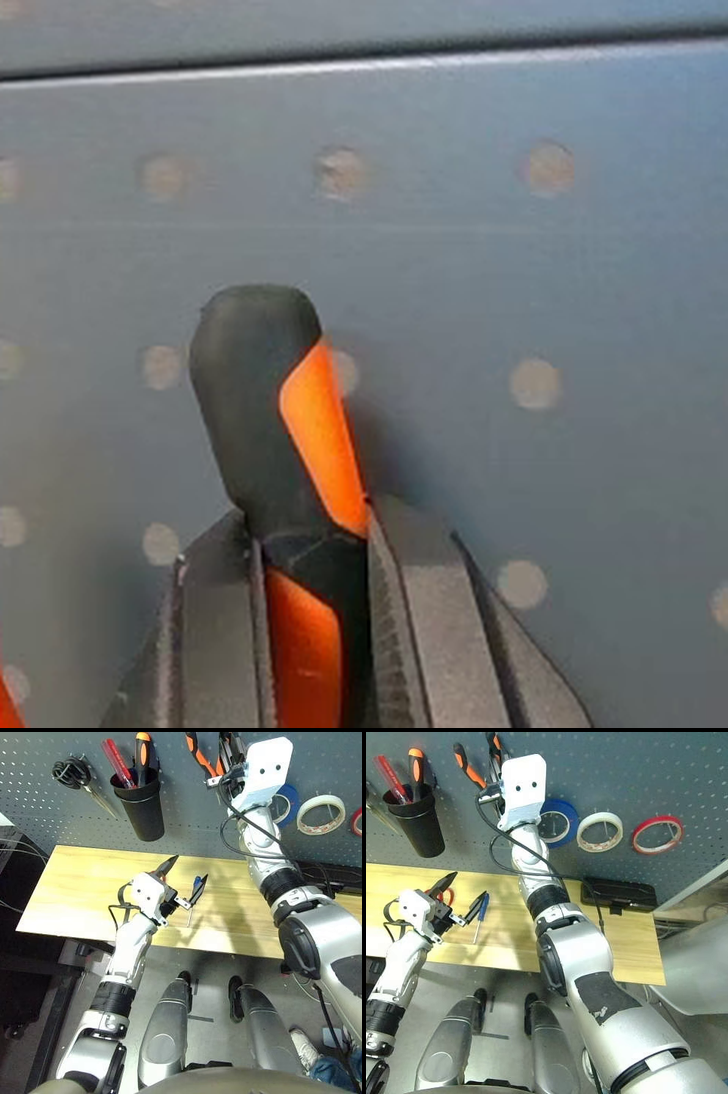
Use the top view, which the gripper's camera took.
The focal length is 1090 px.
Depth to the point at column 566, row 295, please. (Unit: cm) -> About 13.8 centimetres.
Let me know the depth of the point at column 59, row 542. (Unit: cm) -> About 16.2 centimetres.
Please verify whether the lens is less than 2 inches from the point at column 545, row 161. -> No.
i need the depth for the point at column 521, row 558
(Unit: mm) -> About 141 millimetres.
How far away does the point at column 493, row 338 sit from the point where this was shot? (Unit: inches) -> About 5.5 inches.
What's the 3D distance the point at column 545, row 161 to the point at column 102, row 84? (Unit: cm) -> About 6.3 centimetres.
